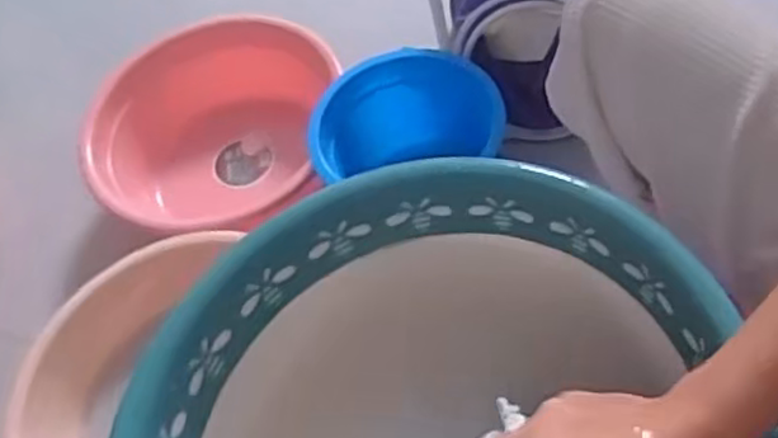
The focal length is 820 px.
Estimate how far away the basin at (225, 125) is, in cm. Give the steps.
Opposite edges: (83, 126), (309, 125)
Physical size ≈ 27.1 cm
Size in pixels = √((309 − 83)² + (126 − 125)²) = 226 px
Distance from the camera = focal length × physical size / size in pixels = 820 × 27.1 / 226 = 98.3 cm
